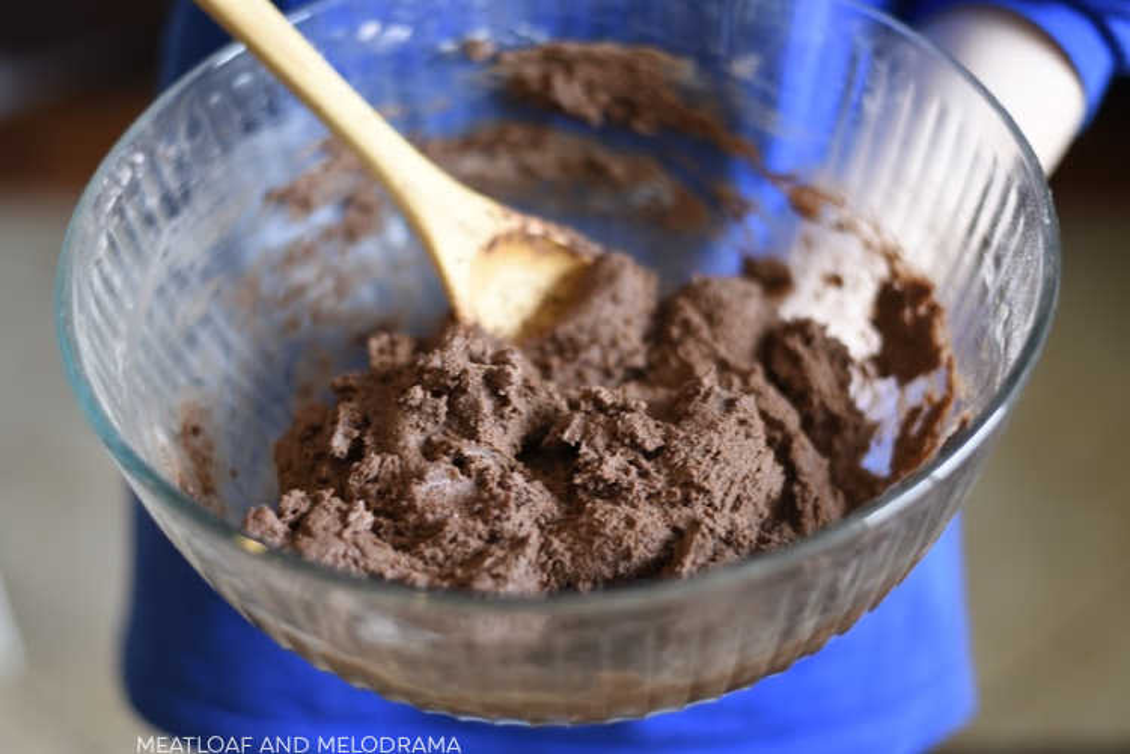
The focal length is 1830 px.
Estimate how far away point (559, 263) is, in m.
0.489
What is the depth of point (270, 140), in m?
0.500
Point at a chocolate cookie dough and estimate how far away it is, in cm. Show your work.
Location: (600, 386)
Edge pixels: (244, 519), (919, 278)
Span in the image = sqrt((919 - 244)**2 + (519 - 278)**2) = 717 px
Actual span ~ 17.0 cm
Depth = focal length * actual span / span in the image = 1830 * 17.0 / 717 = 43.4 cm
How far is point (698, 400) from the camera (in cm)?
42.9
